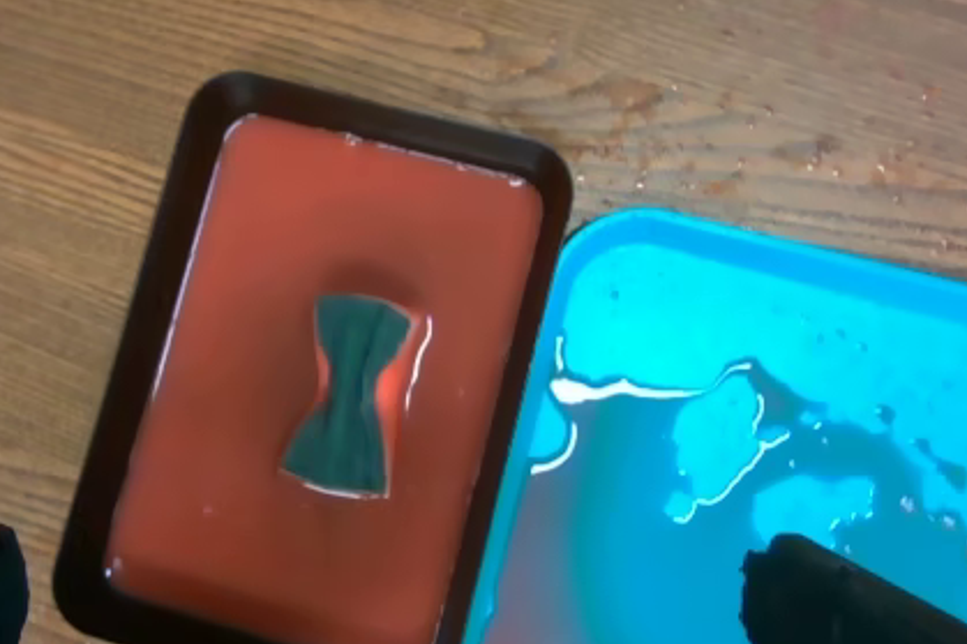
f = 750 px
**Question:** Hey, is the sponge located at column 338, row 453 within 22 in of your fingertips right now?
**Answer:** yes

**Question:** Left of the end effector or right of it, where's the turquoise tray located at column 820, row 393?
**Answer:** right

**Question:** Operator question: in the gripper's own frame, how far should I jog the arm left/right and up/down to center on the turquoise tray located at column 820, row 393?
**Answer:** 0.210 m right, then 0.128 m down

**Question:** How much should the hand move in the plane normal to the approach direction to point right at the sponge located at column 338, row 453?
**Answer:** 0.024 m left, then 0.143 m down

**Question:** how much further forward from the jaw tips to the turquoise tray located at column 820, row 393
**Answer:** 0.237 m

